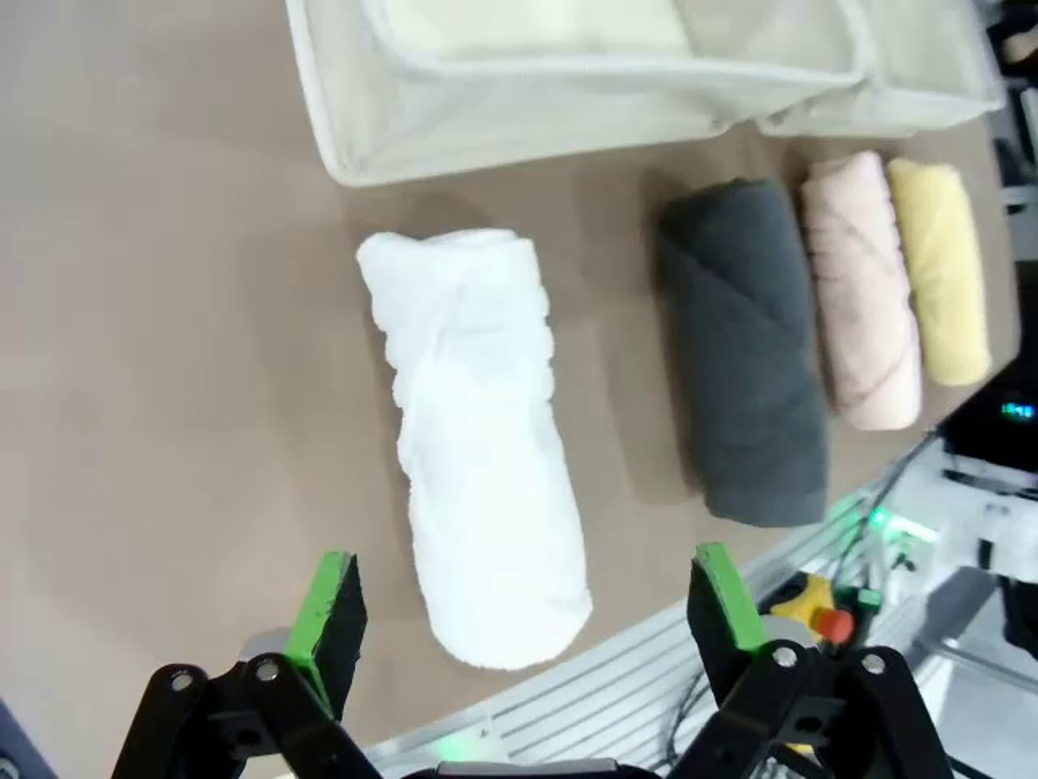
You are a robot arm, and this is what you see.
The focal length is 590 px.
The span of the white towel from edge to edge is 75 mm.
